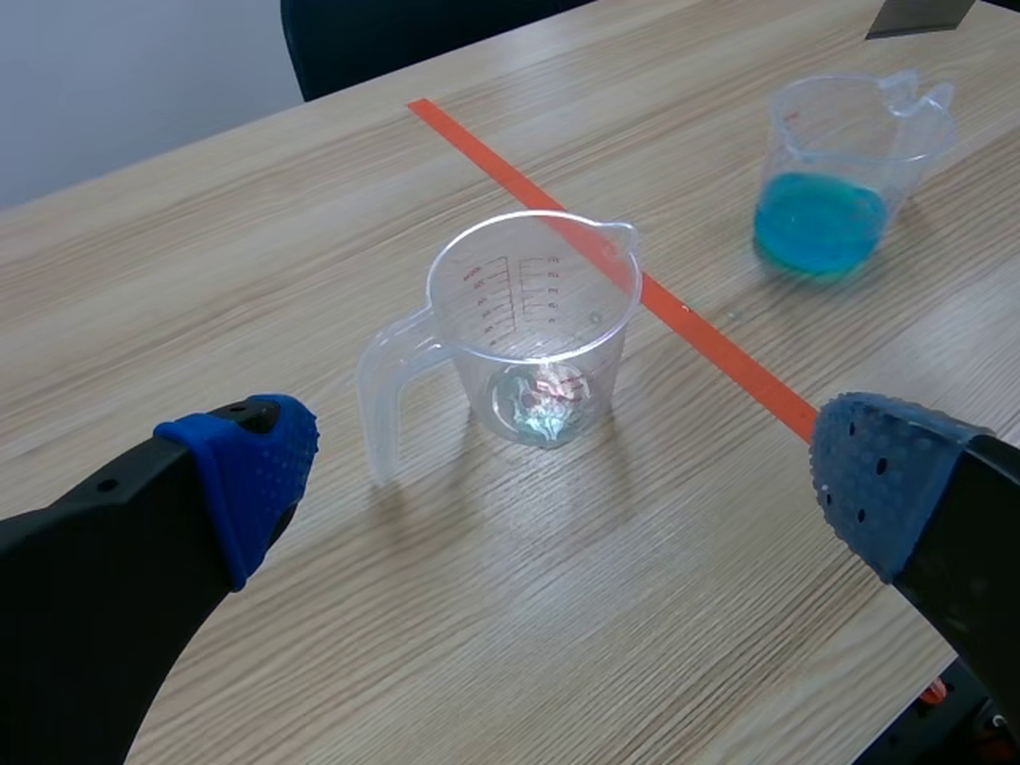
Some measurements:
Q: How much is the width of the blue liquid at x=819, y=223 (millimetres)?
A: 72
